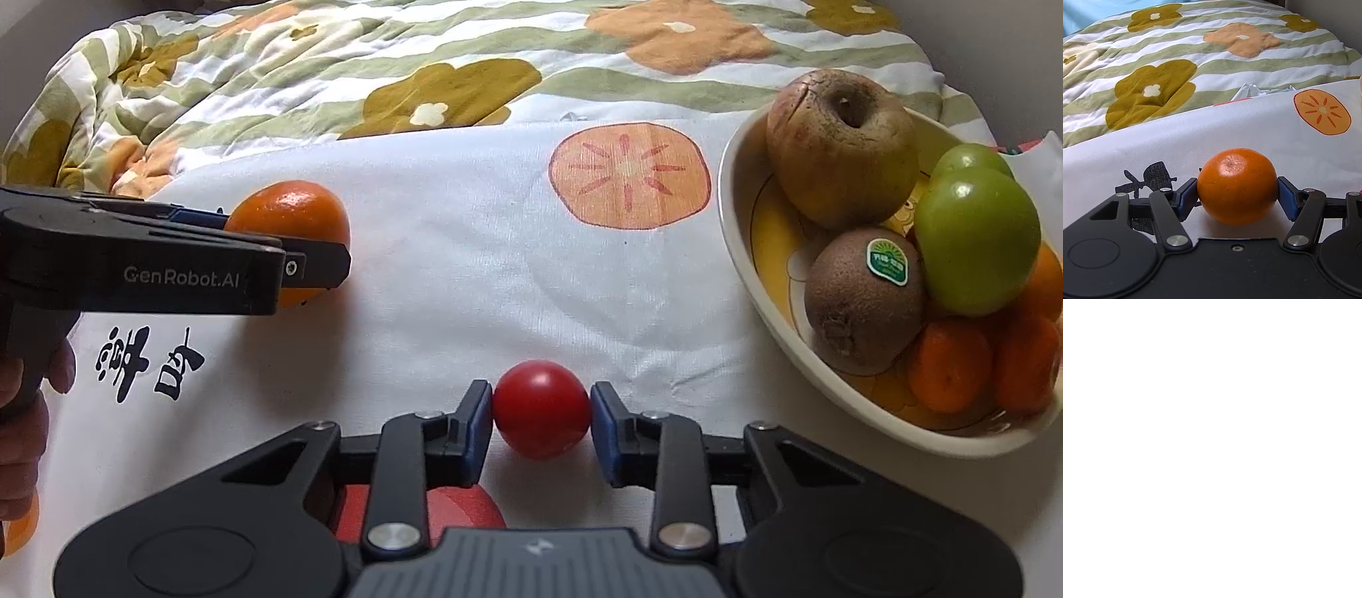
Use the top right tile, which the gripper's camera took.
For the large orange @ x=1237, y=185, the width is 5.4 cm.
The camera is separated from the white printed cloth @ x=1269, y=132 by 23.1 cm.
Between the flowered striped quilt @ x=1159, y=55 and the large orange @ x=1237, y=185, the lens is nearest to the large orange.
